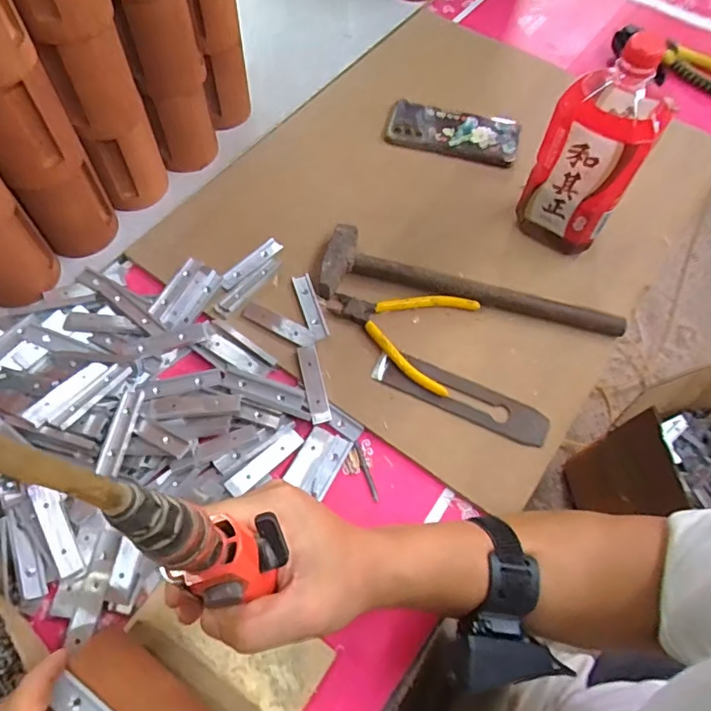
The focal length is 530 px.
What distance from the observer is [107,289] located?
539 mm

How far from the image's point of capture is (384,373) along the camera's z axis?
1.708 ft

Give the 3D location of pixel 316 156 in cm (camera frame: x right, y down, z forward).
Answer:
(-4.7, -23.8, 64.0)

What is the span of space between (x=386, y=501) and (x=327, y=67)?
56.9 centimetres

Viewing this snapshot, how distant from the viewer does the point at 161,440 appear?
45.6cm

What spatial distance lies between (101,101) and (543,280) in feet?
1.547

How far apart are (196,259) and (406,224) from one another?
0.235 metres

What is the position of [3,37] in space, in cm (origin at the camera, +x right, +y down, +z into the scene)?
(-25.1, -22.7, 38.2)

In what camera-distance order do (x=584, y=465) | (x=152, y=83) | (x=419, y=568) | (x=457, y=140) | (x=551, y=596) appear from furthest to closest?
(x=584, y=465) > (x=457, y=140) > (x=152, y=83) > (x=551, y=596) > (x=419, y=568)

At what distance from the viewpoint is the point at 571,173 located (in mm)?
503

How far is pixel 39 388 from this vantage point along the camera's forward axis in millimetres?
478

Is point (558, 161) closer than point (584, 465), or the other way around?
point (558, 161)

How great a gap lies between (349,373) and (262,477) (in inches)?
5.00

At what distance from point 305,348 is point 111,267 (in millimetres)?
231

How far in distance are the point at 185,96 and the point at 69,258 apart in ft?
0.683

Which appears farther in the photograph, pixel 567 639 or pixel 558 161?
pixel 558 161

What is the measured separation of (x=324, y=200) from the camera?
0.614 meters

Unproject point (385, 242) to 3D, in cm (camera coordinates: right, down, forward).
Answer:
(3.4, -12.6, 59.5)

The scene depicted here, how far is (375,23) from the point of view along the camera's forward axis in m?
0.749

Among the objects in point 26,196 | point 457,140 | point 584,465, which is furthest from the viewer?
point 584,465

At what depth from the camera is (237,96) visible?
640 mm

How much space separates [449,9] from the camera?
795mm
